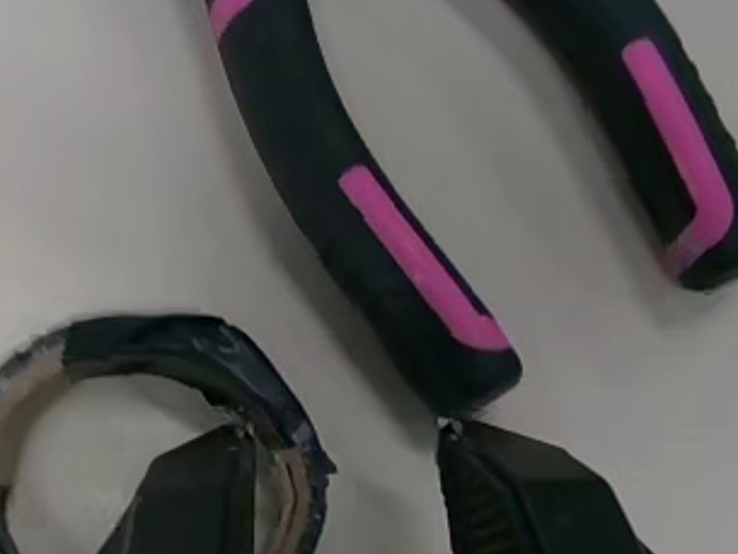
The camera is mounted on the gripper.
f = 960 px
1. Depth estimate for the tape roll at column 127, row 339, please. [metres] Answer in a sentence.
The tape roll at column 127, row 339 is at a depth of 0.110 meters.
2. Where along the depth axis is the spot at column 731, row 260, counting from the camera (metres)? Answer in a sentence.
The spot at column 731, row 260 is at a depth of 0.119 meters.
3. Depth reading at the spot at column 354, row 315 (metres)? Answer in a sentence.
The camera sees the spot at column 354, row 315 at a depth of 0.115 meters.
4. Give me the range from the camera to the spot at column 327, row 480. [metres] Answer in a sentence.
The camera's distance to the spot at column 327, row 480 comes out to 0.105 meters.
